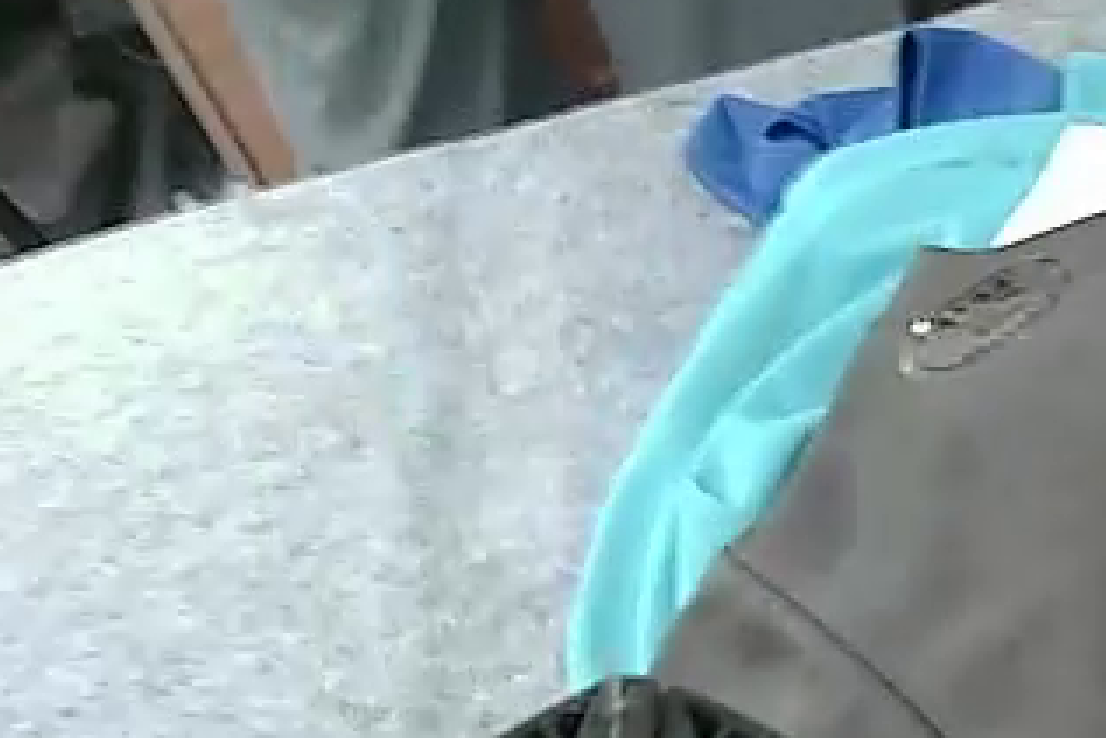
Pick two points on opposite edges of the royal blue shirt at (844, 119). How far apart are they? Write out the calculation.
Actual size: about 9.7 cm
Edge pixels: (695, 176), (1022, 52)
Size in pixels = sqrt((1022 - 695)^2 + (176 - 52)^2) = 350 px
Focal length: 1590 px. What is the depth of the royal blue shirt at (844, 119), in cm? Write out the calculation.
Depth = focal length * actual size / size in pixels = 1590 * 9.7 / 350 = 44.1 cm
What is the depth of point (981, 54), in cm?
44.6
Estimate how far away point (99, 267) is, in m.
0.493
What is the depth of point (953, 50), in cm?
45.1
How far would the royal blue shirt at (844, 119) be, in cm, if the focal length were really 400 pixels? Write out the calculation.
Depth = focal length * actual size / size in pixels = 400 * 9.7 / 350 = 11.1 cm
